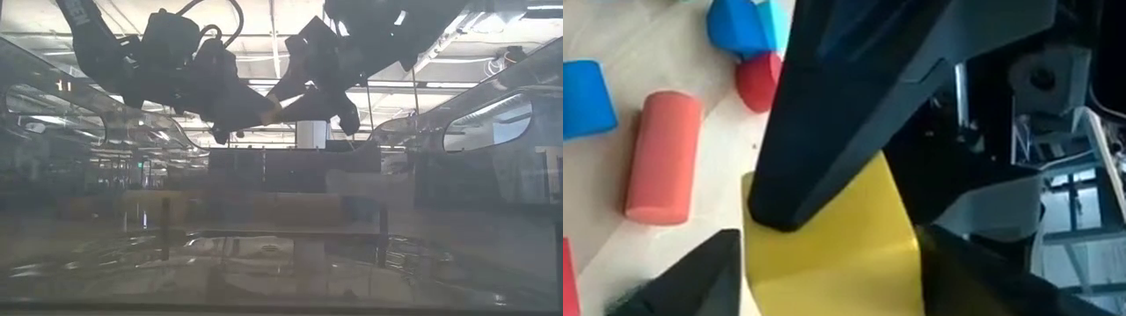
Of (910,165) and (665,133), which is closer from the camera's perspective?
(910,165)

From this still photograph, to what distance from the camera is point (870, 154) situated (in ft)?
0.34

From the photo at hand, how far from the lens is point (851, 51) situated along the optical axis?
0.369 feet

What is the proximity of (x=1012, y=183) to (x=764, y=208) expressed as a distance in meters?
0.08

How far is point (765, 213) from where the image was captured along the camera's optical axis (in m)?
0.10

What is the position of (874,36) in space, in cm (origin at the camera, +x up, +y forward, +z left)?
(2.6, 11.4, -0.6)

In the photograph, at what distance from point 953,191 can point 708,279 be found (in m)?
0.09

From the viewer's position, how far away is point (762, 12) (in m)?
0.32

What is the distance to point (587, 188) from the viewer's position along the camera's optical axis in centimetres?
22.0

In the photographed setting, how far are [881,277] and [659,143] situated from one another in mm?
169

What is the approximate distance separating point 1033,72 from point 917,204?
0.05 metres

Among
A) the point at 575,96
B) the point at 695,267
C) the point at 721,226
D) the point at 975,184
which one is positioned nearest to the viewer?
the point at 695,267

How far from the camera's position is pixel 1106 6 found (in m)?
0.14

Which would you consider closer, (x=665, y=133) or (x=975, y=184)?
(x=975, y=184)

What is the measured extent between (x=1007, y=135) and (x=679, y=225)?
153 mm

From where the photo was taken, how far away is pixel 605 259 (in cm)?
22.0

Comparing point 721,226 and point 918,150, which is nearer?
point 918,150

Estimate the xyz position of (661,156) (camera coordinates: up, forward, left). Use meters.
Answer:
(0.001, 0.230, 0.085)

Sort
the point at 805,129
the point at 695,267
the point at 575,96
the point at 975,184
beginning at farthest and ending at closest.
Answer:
1. the point at 575,96
2. the point at 975,184
3. the point at 805,129
4. the point at 695,267

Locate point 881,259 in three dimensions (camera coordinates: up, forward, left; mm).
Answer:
(-18, 91, -6)

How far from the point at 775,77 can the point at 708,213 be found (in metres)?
0.09

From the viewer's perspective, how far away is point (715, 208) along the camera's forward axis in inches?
11.27

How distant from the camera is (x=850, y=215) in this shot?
9.7cm
